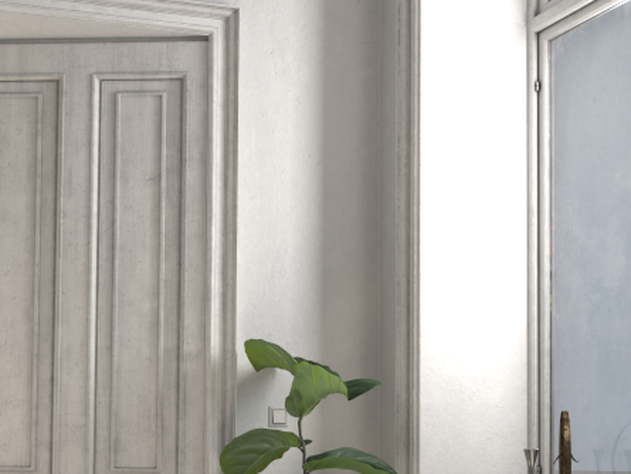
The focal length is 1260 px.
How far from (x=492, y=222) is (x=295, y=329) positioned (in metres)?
0.86

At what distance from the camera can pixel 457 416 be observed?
4715 mm

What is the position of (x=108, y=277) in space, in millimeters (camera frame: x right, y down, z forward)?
(-805, 157, 4869)

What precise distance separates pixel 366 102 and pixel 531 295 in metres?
1.03

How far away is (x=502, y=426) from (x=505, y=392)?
0.13 meters

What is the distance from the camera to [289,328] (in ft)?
16.1

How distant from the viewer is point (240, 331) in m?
4.84

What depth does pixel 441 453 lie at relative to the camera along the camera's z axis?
184 inches

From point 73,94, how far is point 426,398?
1.81 metres

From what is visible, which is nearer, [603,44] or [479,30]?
[603,44]

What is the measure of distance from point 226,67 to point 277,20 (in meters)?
0.30

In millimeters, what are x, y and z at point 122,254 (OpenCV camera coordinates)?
(-750, 69, 4880)

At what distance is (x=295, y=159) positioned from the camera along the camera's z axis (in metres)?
5.02

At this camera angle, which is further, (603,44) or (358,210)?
(358,210)

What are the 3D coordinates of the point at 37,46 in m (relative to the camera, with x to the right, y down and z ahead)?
(-1.09, -0.74, 5.00)

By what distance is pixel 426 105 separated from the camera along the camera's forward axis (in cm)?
485

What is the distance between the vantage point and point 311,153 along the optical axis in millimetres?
5049

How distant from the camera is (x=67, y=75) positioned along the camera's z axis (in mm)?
4976

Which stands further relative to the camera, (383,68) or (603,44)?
(383,68)

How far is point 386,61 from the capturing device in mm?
5161

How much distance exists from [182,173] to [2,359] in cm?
101
